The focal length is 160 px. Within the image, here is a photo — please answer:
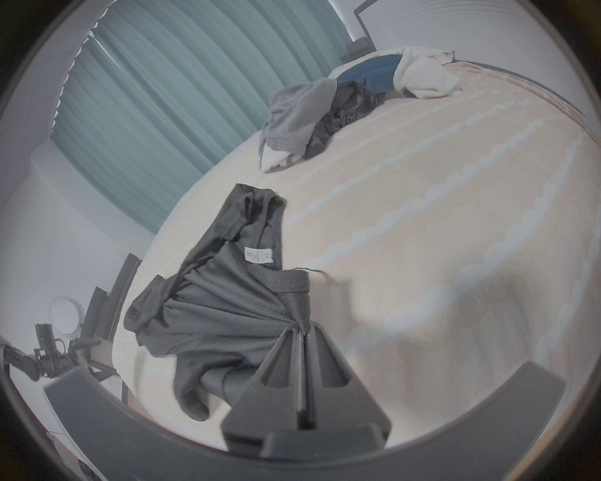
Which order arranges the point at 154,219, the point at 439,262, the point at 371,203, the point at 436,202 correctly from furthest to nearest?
the point at 154,219 > the point at 371,203 > the point at 436,202 > the point at 439,262

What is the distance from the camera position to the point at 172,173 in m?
1.423

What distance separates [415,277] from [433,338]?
4.2 cm

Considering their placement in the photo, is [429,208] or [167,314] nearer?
[429,208]

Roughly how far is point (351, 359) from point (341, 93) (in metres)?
0.430

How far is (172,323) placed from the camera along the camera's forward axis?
19.1cm

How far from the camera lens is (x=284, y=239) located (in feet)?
0.634

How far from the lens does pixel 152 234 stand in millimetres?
1994

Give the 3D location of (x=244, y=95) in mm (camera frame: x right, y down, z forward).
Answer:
(-457, -1199, 1022)

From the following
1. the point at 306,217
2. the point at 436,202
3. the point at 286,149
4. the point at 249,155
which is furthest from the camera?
the point at 249,155

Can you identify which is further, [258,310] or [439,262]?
[258,310]

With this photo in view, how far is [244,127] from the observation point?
1229 millimetres

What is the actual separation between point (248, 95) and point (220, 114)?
0.292m

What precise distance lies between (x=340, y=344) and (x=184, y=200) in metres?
1.330

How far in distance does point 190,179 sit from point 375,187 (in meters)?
1.964

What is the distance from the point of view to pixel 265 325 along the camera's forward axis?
0.129 metres

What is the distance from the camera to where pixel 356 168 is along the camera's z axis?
7.84 inches

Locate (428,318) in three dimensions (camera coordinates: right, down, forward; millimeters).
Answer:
(81, 49, 80)

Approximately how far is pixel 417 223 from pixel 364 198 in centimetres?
6.3

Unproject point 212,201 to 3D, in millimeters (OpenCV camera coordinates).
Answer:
(-292, -132, 492)

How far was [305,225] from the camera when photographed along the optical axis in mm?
188

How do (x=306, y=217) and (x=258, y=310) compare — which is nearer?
(x=258, y=310)

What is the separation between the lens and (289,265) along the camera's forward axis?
0.166 m
